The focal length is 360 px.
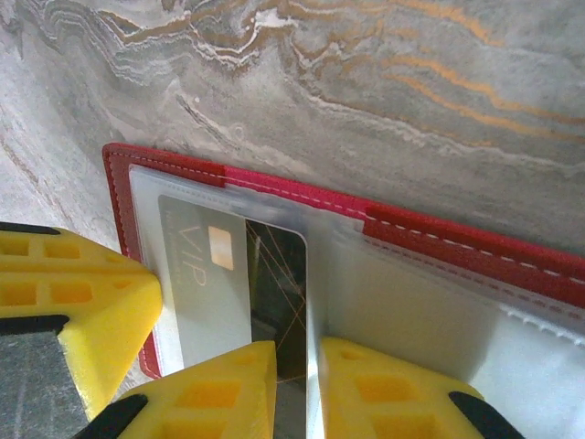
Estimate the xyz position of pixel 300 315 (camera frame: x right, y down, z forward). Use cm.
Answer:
(0.2, 2.4, 9.1)

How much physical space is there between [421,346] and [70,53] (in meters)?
0.152

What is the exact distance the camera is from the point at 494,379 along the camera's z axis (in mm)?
67

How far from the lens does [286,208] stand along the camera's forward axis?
0.086 metres

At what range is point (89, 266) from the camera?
0.365 feet

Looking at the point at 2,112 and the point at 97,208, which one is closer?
the point at 97,208

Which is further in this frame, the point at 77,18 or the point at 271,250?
the point at 77,18

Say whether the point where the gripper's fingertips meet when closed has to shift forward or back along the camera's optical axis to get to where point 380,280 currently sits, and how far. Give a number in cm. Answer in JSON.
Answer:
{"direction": "back", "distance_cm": 1.8}

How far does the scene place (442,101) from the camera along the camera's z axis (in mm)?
60

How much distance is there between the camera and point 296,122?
0.080 metres

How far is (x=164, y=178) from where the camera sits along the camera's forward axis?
0.111 m

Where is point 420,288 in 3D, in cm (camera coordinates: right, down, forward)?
(2.5, 1.4, 7.1)

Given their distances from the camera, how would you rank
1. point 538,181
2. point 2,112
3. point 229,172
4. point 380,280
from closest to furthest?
point 538,181, point 380,280, point 229,172, point 2,112

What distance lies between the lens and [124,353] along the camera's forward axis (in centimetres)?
10.6

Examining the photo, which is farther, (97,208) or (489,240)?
(97,208)

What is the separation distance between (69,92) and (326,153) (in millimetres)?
121

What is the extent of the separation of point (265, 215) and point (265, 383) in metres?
0.038

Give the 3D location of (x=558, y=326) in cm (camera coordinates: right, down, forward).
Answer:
(4.3, 1.7, 5.8)

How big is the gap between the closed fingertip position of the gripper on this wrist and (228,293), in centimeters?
2.7

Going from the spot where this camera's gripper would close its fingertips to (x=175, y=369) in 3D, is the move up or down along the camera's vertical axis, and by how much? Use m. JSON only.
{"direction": "down", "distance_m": 0.025}

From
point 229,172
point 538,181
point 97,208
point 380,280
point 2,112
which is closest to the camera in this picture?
point 538,181

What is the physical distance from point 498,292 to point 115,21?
125 mm

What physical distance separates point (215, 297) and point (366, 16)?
8.5cm

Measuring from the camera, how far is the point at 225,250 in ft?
0.331

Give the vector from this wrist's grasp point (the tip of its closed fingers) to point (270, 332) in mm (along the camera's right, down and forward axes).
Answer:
(-8, -4, 6)

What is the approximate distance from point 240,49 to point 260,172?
29 millimetres

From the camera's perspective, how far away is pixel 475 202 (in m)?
0.062
